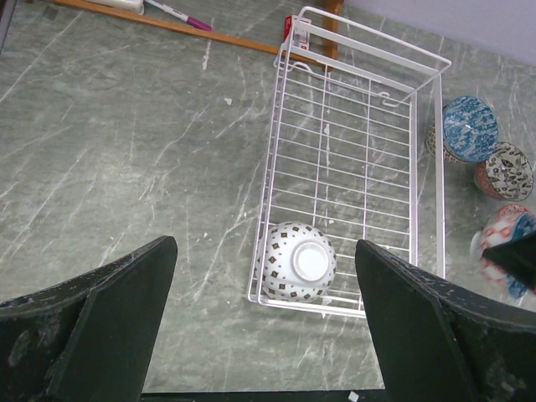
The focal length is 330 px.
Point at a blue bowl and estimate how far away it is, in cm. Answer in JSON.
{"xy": [470, 121], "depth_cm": 60.8}
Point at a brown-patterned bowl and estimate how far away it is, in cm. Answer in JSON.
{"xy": [503, 176], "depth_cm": 65.2}
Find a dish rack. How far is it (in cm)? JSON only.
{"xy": [341, 165], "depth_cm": 57.0}
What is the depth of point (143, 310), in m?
0.115
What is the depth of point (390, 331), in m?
0.103
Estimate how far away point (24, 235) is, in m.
0.413
